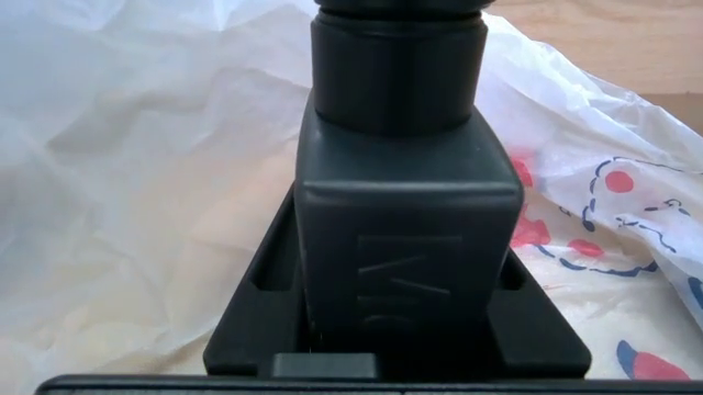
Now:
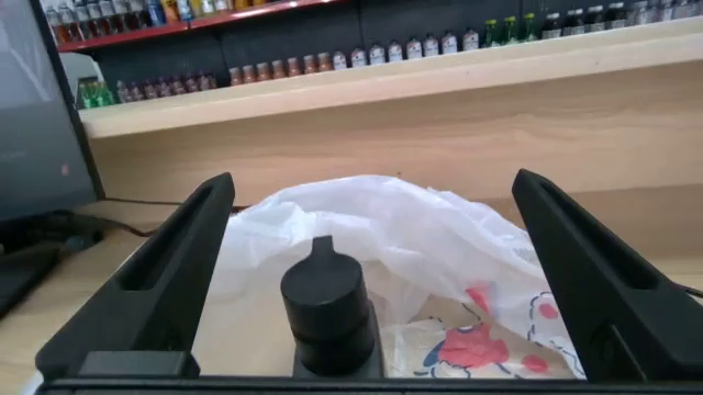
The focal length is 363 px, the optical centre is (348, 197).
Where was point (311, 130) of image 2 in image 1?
out of view
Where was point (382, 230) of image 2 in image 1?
hidden
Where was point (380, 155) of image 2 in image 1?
hidden
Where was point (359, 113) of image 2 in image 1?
out of view
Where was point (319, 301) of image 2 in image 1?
moved
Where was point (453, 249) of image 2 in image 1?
[496, 98]
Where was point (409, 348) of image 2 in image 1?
hidden
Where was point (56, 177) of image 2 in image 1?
out of view
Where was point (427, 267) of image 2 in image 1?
hidden
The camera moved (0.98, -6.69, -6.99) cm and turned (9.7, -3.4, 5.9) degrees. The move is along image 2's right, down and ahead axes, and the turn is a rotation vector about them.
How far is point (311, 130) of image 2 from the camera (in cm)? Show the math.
Same point in image 1: out of view, so can't triangulate
Estimated depth: about 43.4 cm
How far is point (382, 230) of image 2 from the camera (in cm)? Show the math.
Same point in image 1: hidden, so can't triangulate
Estimated depth: about 26.0 cm
